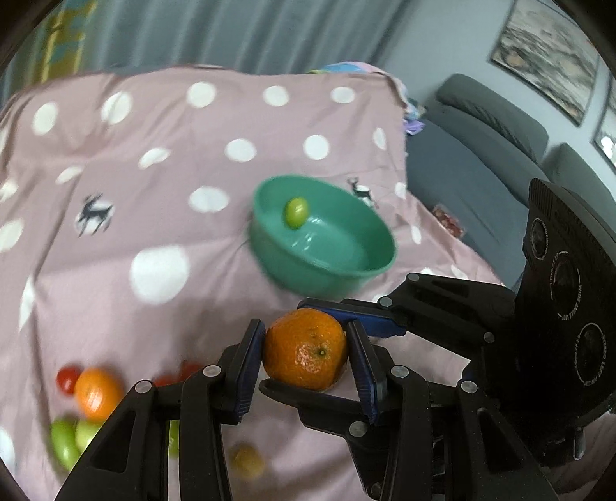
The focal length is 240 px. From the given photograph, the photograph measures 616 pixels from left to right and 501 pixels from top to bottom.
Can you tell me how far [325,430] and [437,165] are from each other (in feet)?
2.76

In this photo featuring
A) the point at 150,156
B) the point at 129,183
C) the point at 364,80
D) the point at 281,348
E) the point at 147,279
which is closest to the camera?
the point at 281,348

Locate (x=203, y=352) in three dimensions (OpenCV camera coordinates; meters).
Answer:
(-0.098, 0.095, 0.196)

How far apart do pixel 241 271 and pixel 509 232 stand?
79.1 cm

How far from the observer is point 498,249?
0.57 metres

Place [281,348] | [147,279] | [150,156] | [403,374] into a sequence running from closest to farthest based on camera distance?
[403,374] → [281,348] → [147,279] → [150,156]

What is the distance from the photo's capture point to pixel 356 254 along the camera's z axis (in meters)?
0.39

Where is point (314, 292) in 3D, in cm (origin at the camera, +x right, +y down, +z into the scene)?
(0.7, 4.8, 27.1)

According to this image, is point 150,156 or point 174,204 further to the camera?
point 150,156

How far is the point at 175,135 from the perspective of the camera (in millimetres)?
419

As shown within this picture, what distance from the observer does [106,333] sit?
161 millimetres

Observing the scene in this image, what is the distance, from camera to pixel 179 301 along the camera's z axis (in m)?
0.22

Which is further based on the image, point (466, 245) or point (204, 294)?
point (466, 245)

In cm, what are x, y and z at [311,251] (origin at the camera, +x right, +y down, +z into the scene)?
(0.5, 0.1, 36.6)

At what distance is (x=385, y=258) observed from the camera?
0.32 meters

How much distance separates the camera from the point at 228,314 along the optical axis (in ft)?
0.75

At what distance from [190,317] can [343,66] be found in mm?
838

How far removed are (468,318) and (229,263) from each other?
0.23 metres

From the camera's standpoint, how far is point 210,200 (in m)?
0.37

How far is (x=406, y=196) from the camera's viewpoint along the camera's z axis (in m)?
0.69

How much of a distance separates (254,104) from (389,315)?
58.2cm

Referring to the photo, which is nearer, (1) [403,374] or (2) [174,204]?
(1) [403,374]

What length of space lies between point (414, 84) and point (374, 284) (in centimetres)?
126.8
